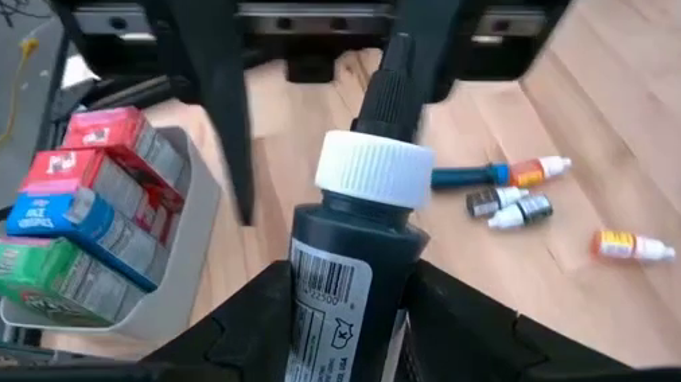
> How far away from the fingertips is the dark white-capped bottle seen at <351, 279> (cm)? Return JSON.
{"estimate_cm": 1.9}
